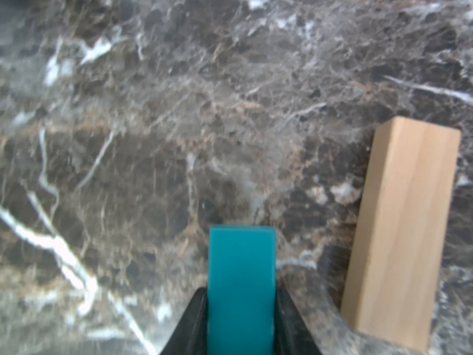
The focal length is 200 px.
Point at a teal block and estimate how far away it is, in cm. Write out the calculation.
Pixel: (242, 247)
Edge pixels: (207, 290), (275, 290)
Size in pixels = 275 − 207 = 68 px
True size ≈ 2.8 cm
Depth = focal length × true size / size in pixels = 200 × 2.8 / 68 = 8.2 cm
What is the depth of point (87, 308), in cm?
10.4
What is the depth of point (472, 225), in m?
0.099
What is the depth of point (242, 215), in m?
0.104
